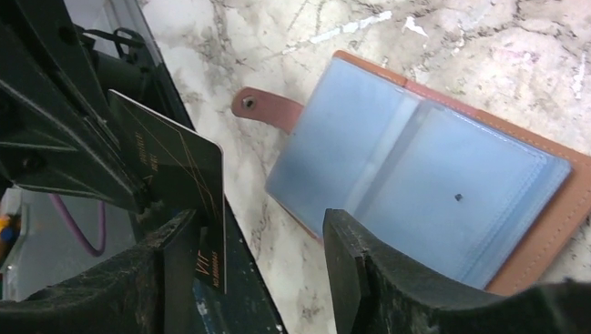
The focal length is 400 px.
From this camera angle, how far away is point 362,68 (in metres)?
0.234

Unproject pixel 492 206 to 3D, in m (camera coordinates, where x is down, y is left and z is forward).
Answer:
(0.016, -0.082, 0.167)

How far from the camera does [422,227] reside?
18.6cm

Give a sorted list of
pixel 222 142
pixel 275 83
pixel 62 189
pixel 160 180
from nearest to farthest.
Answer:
1. pixel 160 180
2. pixel 62 189
3. pixel 275 83
4. pixel 222 142

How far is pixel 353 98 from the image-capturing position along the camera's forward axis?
229 mm

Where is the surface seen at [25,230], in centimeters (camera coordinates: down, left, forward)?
(11.3, 47.9, 67.7)

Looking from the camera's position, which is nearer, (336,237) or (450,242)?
(336,237)

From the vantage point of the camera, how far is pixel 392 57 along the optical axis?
22.8cm

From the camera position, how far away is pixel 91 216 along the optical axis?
0.481 meters

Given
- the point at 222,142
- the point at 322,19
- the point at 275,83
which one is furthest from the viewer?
the point at 222,142

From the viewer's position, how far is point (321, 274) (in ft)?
0.754

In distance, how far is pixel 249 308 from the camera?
26.5 cm

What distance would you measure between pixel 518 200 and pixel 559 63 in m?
0.062

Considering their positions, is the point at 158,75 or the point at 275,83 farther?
the point at 158,75

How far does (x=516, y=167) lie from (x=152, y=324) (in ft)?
0.490

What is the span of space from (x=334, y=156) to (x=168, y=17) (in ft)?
1.056

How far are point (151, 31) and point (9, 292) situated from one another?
0.559 m

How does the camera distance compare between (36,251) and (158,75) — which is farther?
(36,251)

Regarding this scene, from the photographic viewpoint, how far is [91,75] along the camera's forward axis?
167 millimetres

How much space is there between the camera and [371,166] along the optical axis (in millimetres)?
214

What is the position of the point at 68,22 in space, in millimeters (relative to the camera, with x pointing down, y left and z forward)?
(-64, 100, 168)

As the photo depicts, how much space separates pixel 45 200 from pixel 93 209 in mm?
226

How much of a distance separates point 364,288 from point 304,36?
0.232 m
